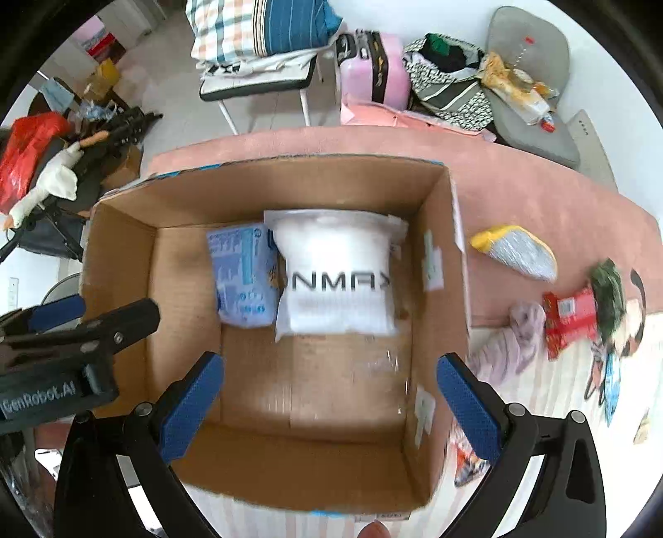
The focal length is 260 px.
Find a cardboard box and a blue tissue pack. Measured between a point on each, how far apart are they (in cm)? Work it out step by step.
Cardboard box: pixel (302, 428), depth ≈ 23.5 cm
Blue tissue pack: pixel (243, 253), depth ≈ 22.2 cm
Difference in the image plane ≈ 18.7 cm
Depth difference = 23.5 - 22.2 = 1.3 cm
Distance = √(difference in the image plane² + depth difference²) = √(18.7² + 1.3²) = 18.7 cm
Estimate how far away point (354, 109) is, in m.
0.666
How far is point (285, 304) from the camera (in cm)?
19.9
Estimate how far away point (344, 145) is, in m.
0.275
